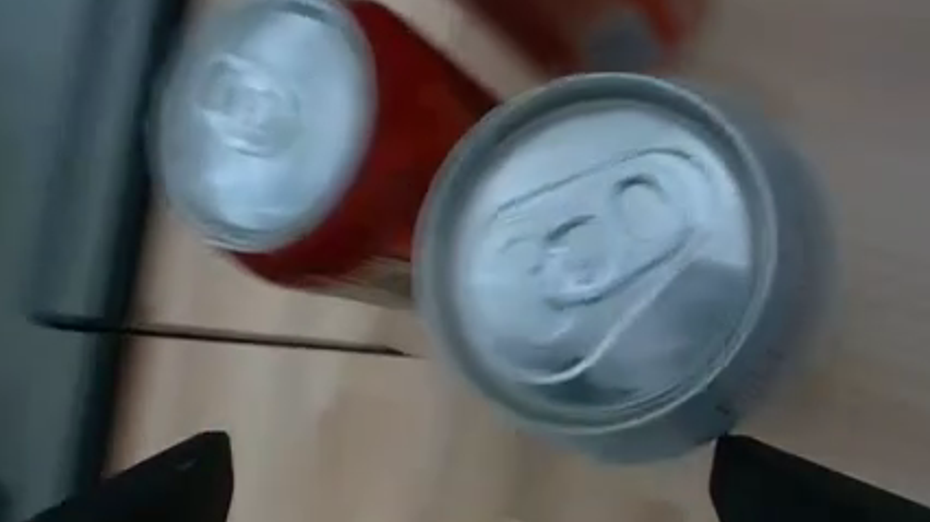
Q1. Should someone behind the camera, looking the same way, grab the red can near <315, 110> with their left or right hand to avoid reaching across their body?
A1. Left

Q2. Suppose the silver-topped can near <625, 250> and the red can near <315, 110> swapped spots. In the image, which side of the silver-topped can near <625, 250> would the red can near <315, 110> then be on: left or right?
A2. Right

